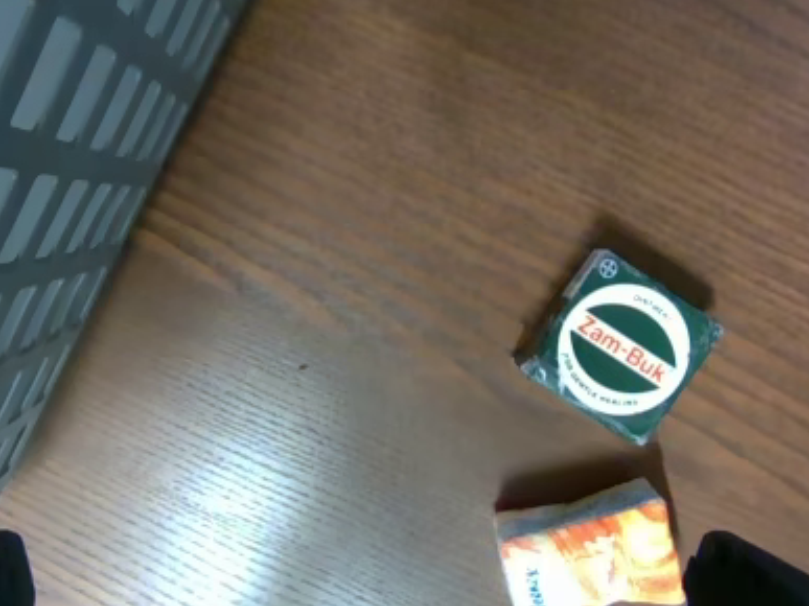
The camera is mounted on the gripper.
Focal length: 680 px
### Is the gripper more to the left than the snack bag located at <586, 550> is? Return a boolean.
True

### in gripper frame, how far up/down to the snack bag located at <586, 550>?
13.8 cm down

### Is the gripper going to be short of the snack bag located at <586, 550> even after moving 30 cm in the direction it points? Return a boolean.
False

